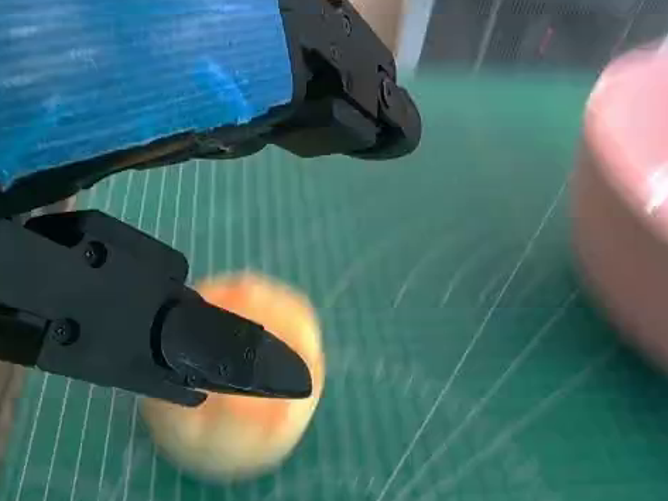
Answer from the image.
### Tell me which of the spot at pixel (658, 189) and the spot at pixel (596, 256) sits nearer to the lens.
the spot at pixel (596, 256)

